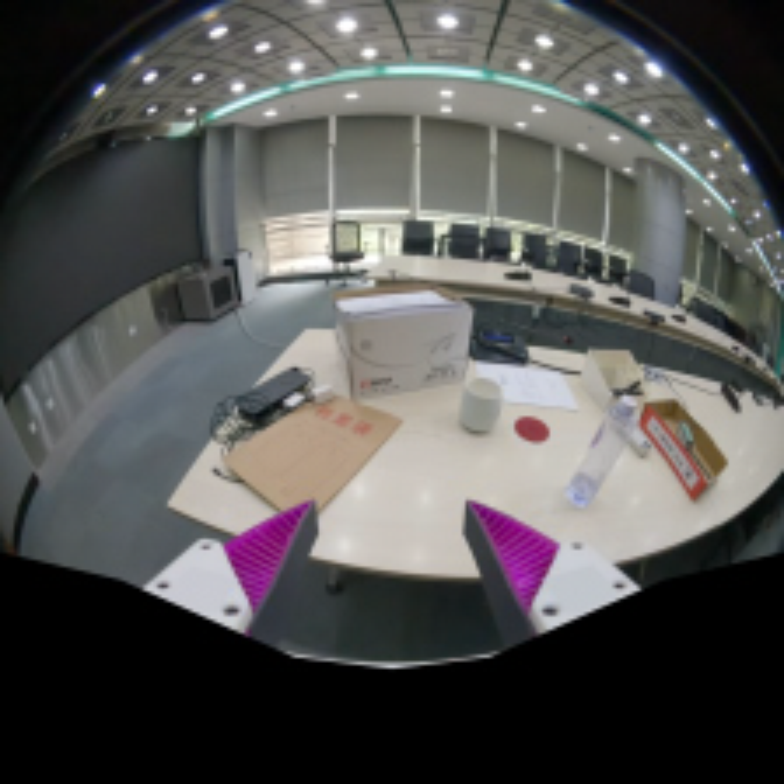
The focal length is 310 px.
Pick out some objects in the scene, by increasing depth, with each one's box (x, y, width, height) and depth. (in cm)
1. clear plastic bottle: [567, 396, 70, 112], 40.6 cm
2. white cup: [458, 378, 46, 56], 61.8 cm
3. red coaster: [514, 416, 36, 28], 68.0 cm
4. black power adapter: [238, 368, 74, 52], 68.7 cm
5. white cardboard box: [336, 284, 136, 115], 72.0 cm
6. beige box: [581, 350, 67, 63], 77.6 cm
7. white paper sheet: [336, 290, 119, 25], 81.3 cm
8. white paper sheet: [476, 364, 102, 46], 83.4 cm
9. black office chair: [402, 220, 32, 36], 437.5 cm
10. black office chair: [441, 224, 39, 35], 437.8 cm
11. black office chair: [329, 220, 35, 67], 440.2 cm
12. black office chair: [556, 242, 25, 34], 440.7 cm
13. black office chair: [522, 231, 28, 39], 458.7 cm
14. black office chair: [483, 228, 28, 34], 458.8 cm
15. black office chair: [584, 248, 22, 36], 462.3 cm
16. black office chair: [609, 256, 17, 31], 470.8 cm

